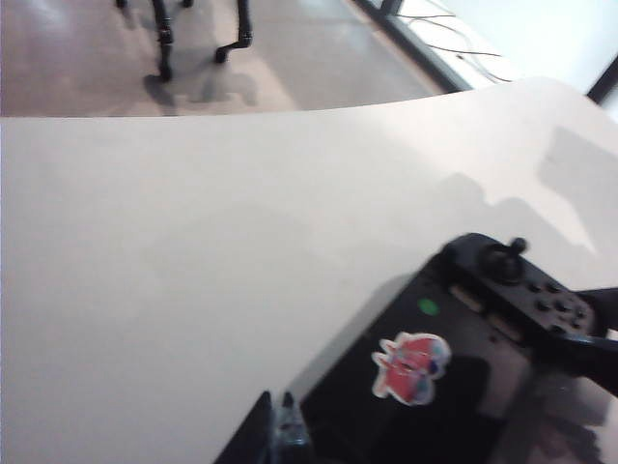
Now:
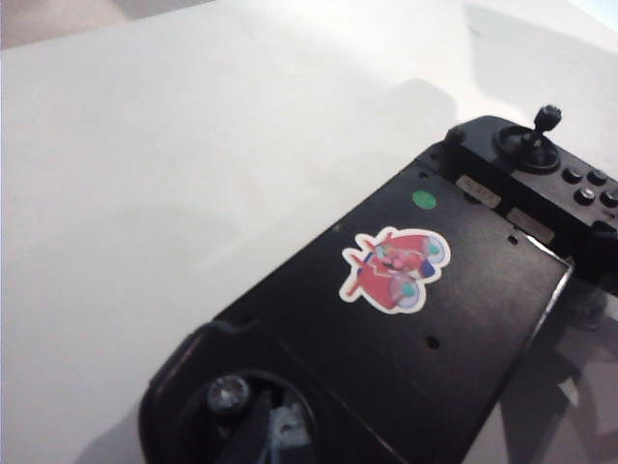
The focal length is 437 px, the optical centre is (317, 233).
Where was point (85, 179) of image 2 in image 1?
[260, 198]
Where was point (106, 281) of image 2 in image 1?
[260, 254]
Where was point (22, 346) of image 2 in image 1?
[214, 273]
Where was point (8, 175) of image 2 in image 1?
[222, 186]
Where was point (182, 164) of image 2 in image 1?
[314, 203]
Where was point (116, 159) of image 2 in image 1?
[278, 191]
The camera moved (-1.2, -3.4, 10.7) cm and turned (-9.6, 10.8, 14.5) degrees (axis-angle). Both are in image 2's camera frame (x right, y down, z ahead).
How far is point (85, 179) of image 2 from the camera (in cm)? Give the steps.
Match in image 1: (260, 198)
Lens distortion: small
Without the rotation = (260, 198) rotated by (9.6, -10.8, -14.5) degrees = (154, 147)
Disparity in x = 154 − 85 = 69 px
Pixels from centre = 154 − 317 = -163 px
Depth = (focal length × move right − pixels from centre × move ahead) ÷ disparity = (437 × (-1.2) − (-163) × 10.7) ÷ 69 = (-524.4 − (-1744.1)) ÷ 69 = 1219.7 ÷ 69 = 17.7 cm
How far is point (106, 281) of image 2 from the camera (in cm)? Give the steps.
Match in image 1: (260, 254)
Lens distortion: small
Without the rotation = (260, 254) rotated by (9.6, -10.8, -14.5) degrees = (172, 205)
Disparity in y = 205 − 281 = -76 px
Pixels from centre = 205 − 233 = -28 px
Depth = (focal length × move down − pixels from centre × move ahead) ÷ disparity = (437 × (-3.4) − (-28) × 10.7) ÷ (-76) = (-1485.8 − (-299.6)) ÷ (-76) = -1186.2 ÷ (-76) = 15.6 cm
